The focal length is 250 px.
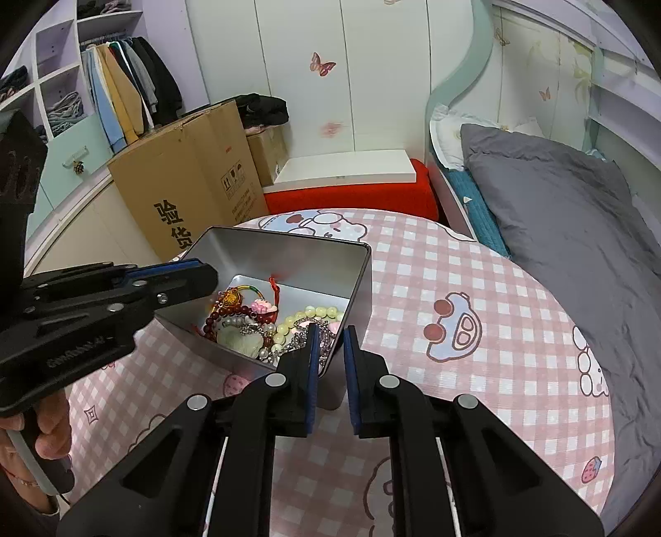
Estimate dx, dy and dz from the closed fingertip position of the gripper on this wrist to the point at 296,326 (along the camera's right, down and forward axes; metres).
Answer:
(-0.027, 0.008, 0.065)

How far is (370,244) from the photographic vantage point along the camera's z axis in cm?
25.2

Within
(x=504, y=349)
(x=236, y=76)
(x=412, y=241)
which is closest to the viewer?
(x=504, y=349)

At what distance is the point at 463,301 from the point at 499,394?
8.6 centimetres

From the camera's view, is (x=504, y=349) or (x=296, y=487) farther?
(x=504, y=349)

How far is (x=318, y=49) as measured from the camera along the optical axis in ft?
2.806

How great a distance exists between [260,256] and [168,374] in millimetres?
138

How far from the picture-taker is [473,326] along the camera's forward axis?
7.01 inches

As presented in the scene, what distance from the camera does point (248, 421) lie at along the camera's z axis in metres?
0.059

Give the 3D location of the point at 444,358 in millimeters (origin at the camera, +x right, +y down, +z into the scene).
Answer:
(84, 65, 165)

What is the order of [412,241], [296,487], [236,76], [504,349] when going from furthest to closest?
[236,76] > [412,241] > [504,349] > [296,487]

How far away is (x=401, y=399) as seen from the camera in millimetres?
69

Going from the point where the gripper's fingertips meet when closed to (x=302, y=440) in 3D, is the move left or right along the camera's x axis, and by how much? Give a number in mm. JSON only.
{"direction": "left", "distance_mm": 19}

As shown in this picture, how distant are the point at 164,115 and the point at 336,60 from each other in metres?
0.857

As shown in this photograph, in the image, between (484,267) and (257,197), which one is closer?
(484,267)

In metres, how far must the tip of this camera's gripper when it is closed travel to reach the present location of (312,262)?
0.076

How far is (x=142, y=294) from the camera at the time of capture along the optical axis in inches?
3.51

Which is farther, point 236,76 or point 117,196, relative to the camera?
point 236,76

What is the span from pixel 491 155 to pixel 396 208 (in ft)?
1.583

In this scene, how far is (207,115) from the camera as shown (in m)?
0.607

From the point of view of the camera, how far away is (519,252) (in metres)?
0.523

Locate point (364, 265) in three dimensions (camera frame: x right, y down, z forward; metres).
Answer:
(0.020, -0.002, 0.148)

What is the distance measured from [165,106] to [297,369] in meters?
1.369

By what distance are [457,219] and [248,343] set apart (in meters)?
0.863

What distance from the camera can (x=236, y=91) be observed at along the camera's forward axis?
101.3 cm

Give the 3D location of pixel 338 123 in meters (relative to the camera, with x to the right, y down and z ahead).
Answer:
(0.044, -0.732, 1.142)

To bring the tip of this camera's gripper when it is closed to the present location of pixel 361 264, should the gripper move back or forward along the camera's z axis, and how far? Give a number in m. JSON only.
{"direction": "forward", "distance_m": 0.044}
